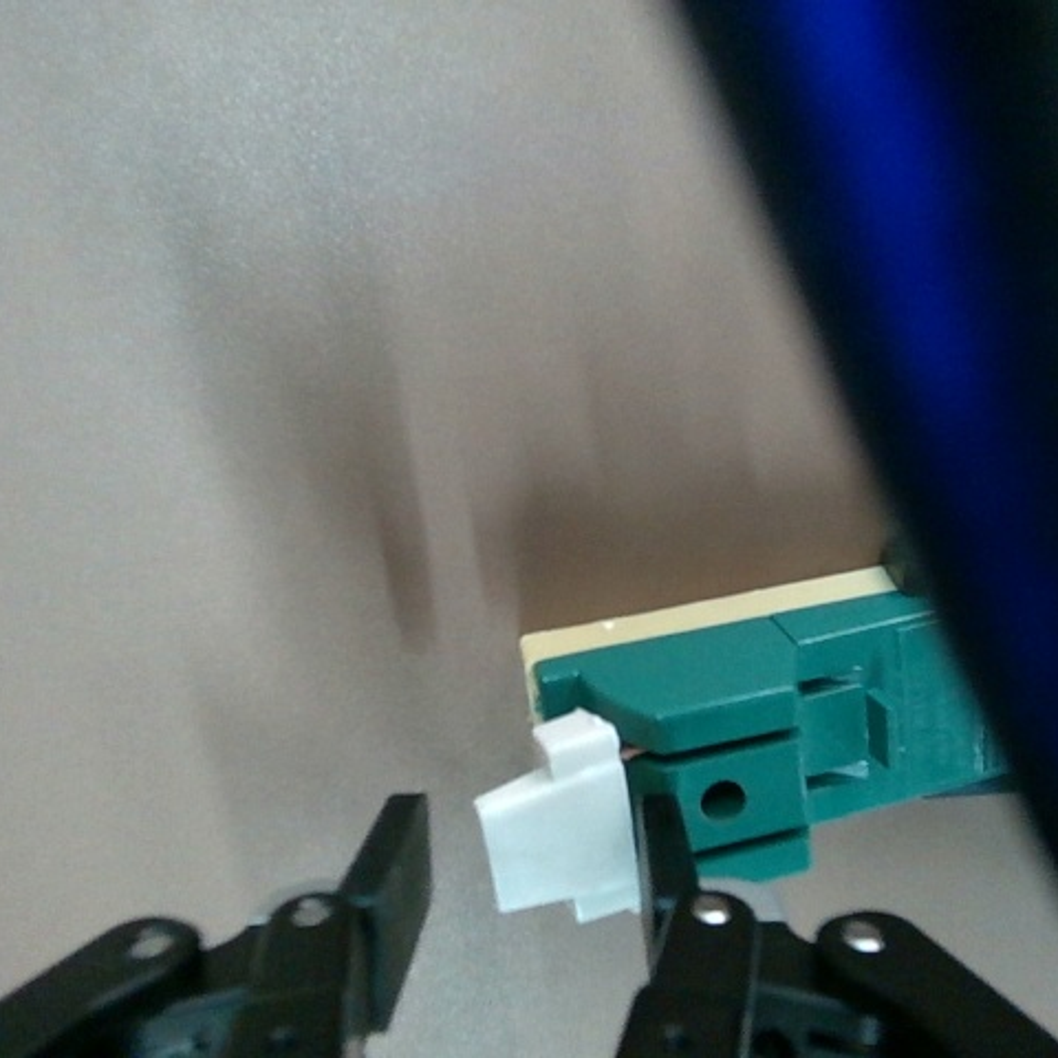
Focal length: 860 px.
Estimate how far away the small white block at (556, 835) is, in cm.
15.9
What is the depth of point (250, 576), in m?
0.178
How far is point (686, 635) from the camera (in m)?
0.179
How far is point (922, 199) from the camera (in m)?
0.177
